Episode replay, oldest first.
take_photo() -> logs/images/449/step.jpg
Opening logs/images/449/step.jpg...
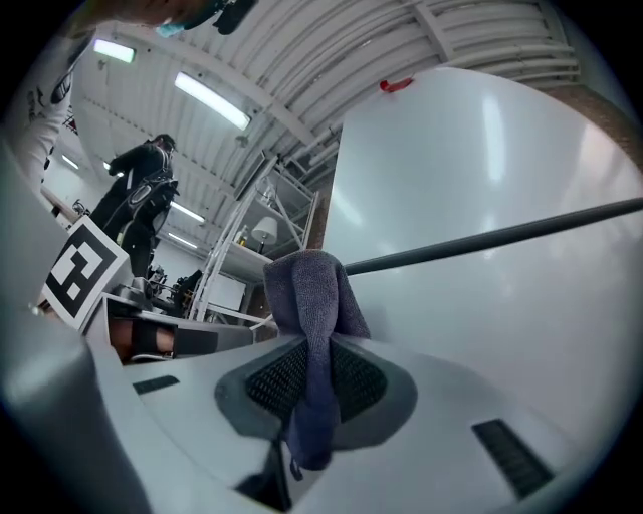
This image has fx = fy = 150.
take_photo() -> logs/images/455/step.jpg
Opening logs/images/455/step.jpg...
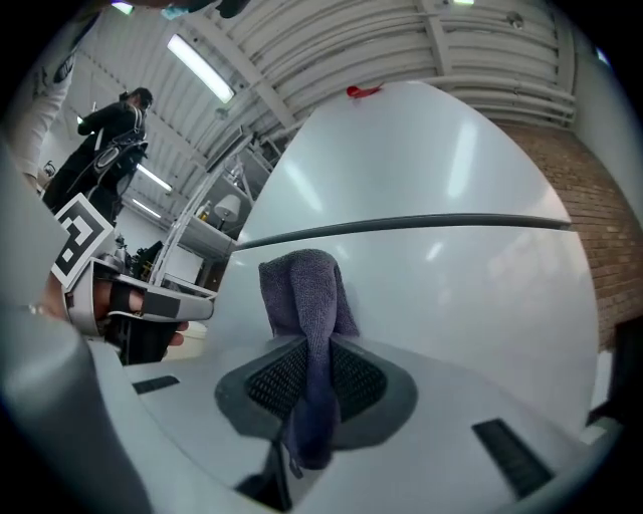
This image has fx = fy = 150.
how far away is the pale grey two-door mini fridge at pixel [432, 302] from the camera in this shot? 9.9 cm
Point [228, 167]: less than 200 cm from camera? yep
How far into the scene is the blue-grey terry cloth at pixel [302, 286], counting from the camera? 10.7 cm
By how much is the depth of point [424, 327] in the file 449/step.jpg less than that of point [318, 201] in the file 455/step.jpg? 11.1 cm
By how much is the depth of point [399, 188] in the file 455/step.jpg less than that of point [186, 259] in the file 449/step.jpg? 499.5 cm
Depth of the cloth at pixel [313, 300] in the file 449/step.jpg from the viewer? 10.4 cm
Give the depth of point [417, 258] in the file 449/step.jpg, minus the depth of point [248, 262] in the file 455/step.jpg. -10.2 cm
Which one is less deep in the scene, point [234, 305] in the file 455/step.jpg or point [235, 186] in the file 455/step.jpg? point [234, 305] in the file 455/step.jpg
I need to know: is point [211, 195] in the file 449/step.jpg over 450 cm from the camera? nope
